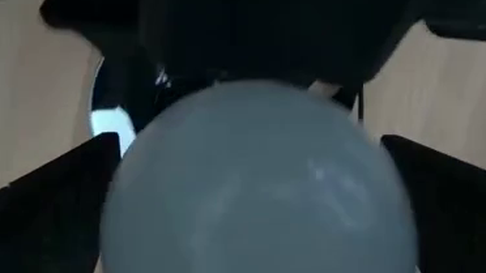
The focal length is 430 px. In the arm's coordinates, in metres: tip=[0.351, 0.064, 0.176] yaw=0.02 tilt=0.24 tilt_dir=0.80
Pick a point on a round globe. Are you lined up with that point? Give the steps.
Round globe: pixel (260, 190)
Going straight down, the gripper lands at: (251, 147)
Offset right in the picture ≈ -0.008 m (measured in the arm's xy plane; from this camera angle, the point appears right of the landing spot)
Offset up in the picture ≈ 0.004 m
Picture right, in the arm's axes = (cos(yaw), sin(yaw)) = (cos(0.02), sin(0.02)) = (1.000, 0.020)
Picture up, in the arm's axes = (-sin(yaw), cos(yaw)) = (-0.020, 1.000)
Move = offset right * picture right + offset up * picture up = -0.008 * (1.000, 0.020) + 0.004 * (-0.020, 1.000) = (-0.008, 0.004) m
Goal = tip + move = (0.351, 0.064) + (-0.008, 0.004) = (0.343, 0.068) m
Length of the move = sqrt((-0.008)^2 + 0.004^2) = 0.009 m
Lined up (within 0.02 m)? 0.009 < 0.02, so yes
